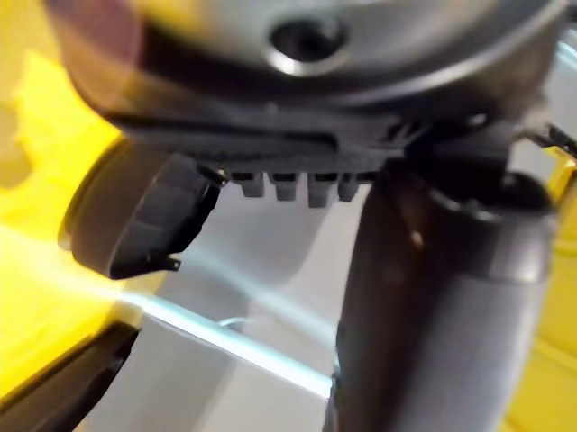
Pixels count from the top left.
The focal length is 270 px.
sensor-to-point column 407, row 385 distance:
5.4 cm.
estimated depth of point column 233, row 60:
4.6 cm.
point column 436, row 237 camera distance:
4.6 cm.
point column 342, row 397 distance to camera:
7.3 cm.
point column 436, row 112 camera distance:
5.0 cm.
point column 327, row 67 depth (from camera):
4.8 cm.
